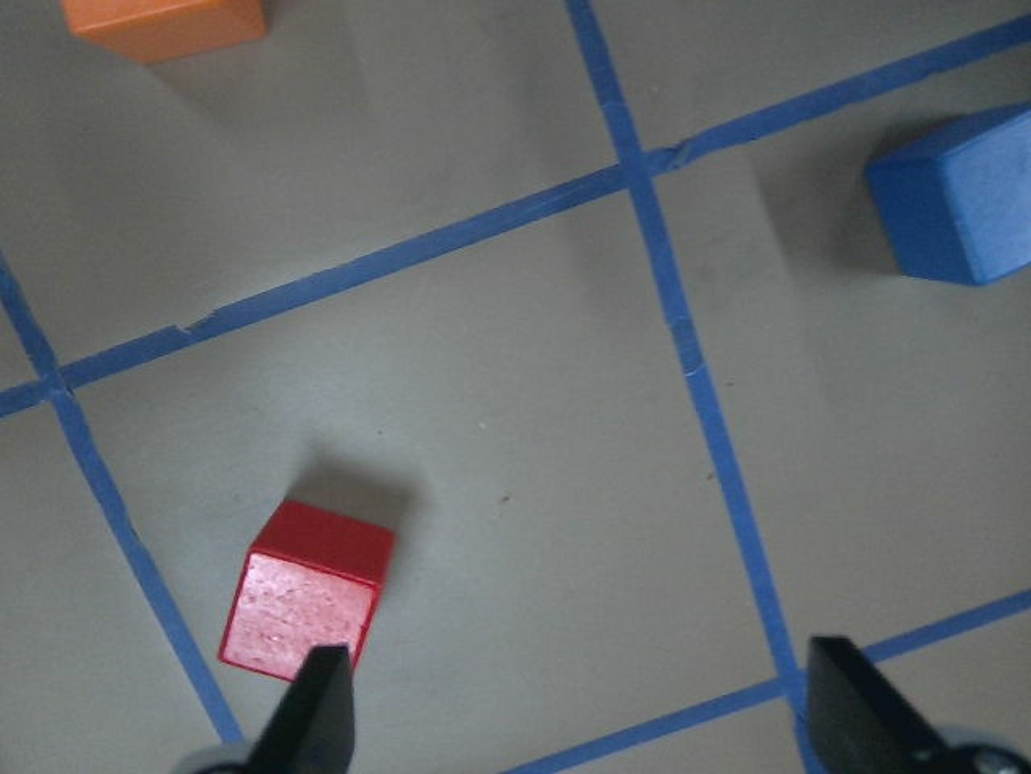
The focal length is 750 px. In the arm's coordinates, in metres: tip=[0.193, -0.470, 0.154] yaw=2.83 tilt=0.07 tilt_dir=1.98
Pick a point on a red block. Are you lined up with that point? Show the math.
Red block: at (313, 576)
Going straight down, the gripper lands at: (531, 464)
Error right in the picture: about -0.082 m
Error up in the picture: about -0.027 m
Picture right, in the arm's axes = (cos(yaw), sin(yaw)) = (cos(2.83), sin(2.83)) = (-0.952, 0.307)
Picture up, in the arm's axes = (-sin(yaw), cos(yaw)) = (-0.307, -0.952)
Move = error right * picture right + error up * picture up = -0.082 * (-0.952, 0.307) + (-0.027) * (-0.307, -0.952) = (0.086, 0.001) m
New position = tip + move = (0.193, -0.470) + (0.086, 0.001) = (0.279, -0.469) m
Length of the move = sqrt(0.086^2 + 0.001^2) = 0.086 m
Lined up (within 0.02 m)? 0.086 >= 0.02, so no
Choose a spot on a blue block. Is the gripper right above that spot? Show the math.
Blue block: at (954, 189)
Going straight down, the gripper lands at: (531, 464)
Error right in the picture: about 0.141 m
Error up in the picture: about 0.104 m
Picture right, in the arm's axes = (cos(yaw), sin(yaw)) = (cos(2.83), sin(2.83)) = (-0.952, 0.307)
Picture up, in the arm's axes = (-sin(yaw), cos(yaw)) = (-0.307, -0.952)
Move = error right * picture right + error up * picture up = 0.141 * (-0.952, 0.307) + 0.104 * (-0.307, -0.952) = (-0.166, -0.056) m
New position = tip + move = (0.193, -0.470) + (-0.166, -0.056) = (0.027, -0.526) m
Length of the move = sqrt((-0.166)^2 + (-0.056)^2) = 0.175 m
Lined up (within 0.02 m)? 0.175 >= 0.02, so no
